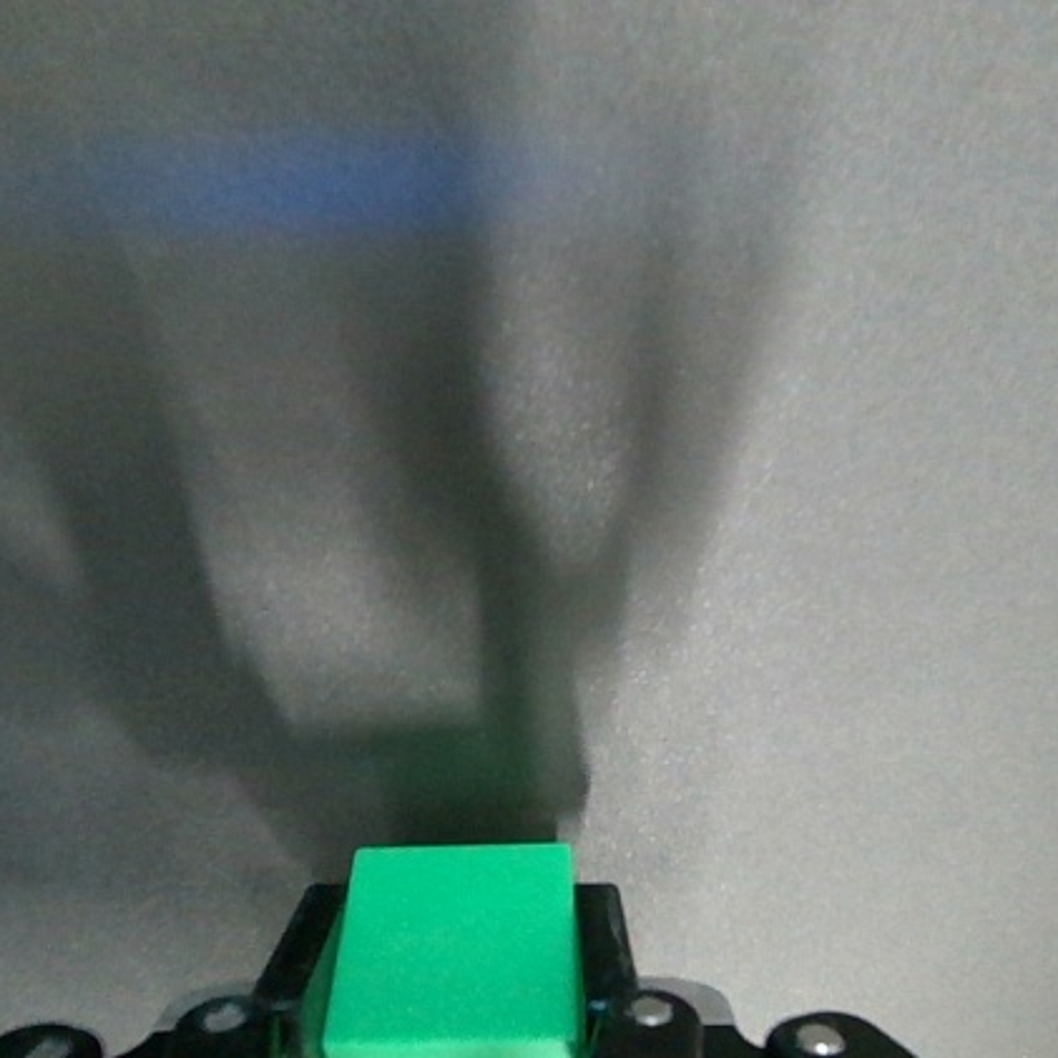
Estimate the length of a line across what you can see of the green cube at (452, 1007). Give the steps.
True size ≈ 3.3 cm
Opposite edges: (330, 1007), (579, 1007)
Size in pixels = 579 − 330 = 249 px
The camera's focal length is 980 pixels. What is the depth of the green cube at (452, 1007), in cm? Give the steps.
Depth = focal length × true size / size in pixels = 980 × 3.3 / 249 = 13.0 cm
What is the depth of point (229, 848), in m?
0.161
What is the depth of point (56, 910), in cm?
16.9
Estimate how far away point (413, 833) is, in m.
0.161
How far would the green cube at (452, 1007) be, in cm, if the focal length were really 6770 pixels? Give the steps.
Depth = focal length × true size / size in pixels = 6770 × 3.3 / 249 = 89.7 cm
